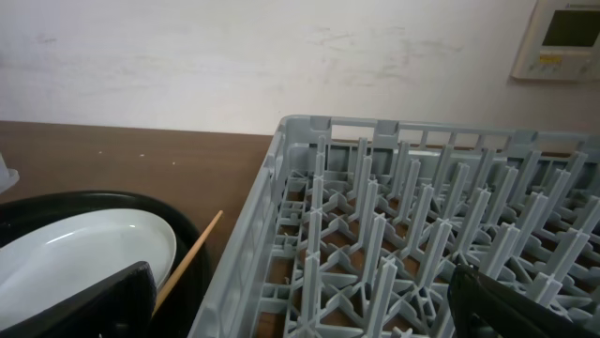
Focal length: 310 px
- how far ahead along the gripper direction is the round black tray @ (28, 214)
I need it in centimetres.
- 24.2 centimetres
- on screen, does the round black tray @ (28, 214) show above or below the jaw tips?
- above
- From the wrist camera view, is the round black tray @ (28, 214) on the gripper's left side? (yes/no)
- yes
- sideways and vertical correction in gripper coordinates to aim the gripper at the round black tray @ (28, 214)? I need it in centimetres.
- left 33.5 centimetres, down 13.6 centimetres
